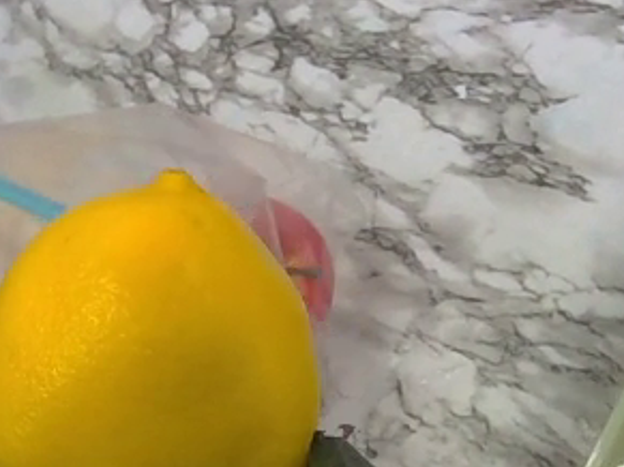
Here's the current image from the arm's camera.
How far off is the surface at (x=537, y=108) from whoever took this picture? 47.7cm.
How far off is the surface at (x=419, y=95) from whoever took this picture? 49.5cm.
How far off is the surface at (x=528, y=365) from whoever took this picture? 43.4cm.
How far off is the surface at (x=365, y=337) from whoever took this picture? 45.7cm.
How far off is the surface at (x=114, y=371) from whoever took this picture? 12.0cm.
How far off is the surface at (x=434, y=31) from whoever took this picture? 50.6cm.
